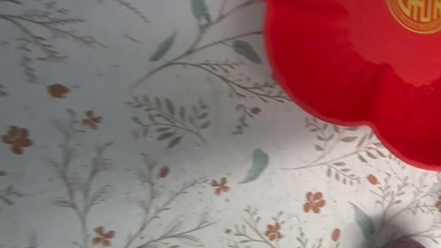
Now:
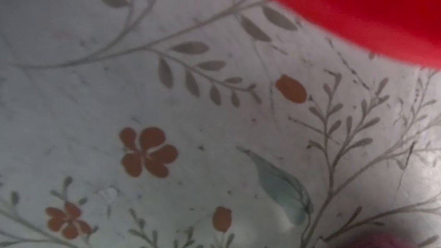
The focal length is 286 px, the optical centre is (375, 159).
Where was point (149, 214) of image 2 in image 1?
[307, 230]
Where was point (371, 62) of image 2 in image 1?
[401, 170]
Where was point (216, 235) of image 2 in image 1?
[331, 242]
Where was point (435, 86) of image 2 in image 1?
[426, 180]
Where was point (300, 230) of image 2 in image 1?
[368, 243]
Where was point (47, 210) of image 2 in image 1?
[267, 226]
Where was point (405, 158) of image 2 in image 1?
[415, 209]
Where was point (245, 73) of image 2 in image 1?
[356, 173]
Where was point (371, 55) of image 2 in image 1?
[402, 167]
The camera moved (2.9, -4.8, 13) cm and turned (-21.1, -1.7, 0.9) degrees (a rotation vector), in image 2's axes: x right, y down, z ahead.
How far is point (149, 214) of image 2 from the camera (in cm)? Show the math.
Match in image 1: (307, 230)
Lens distortion: small, but non-square pixels can throw off triangulation
Estimated depth: about 9.4 cm
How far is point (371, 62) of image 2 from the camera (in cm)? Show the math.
Match in image 1: (401, 170)
Lens distortion: small, but non-square pixels can throw off triangulation
Estimated depth: about 8.6 cm
